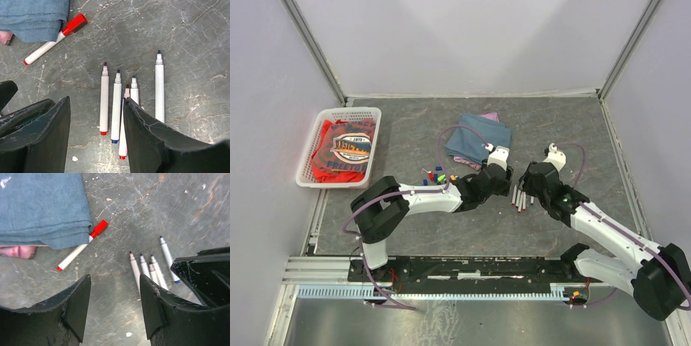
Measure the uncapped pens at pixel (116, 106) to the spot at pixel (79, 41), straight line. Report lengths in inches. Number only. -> 3.7
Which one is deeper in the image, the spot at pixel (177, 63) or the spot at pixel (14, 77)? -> spot at pixel (14, 77)
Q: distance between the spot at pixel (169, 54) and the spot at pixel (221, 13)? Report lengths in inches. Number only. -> 2.6
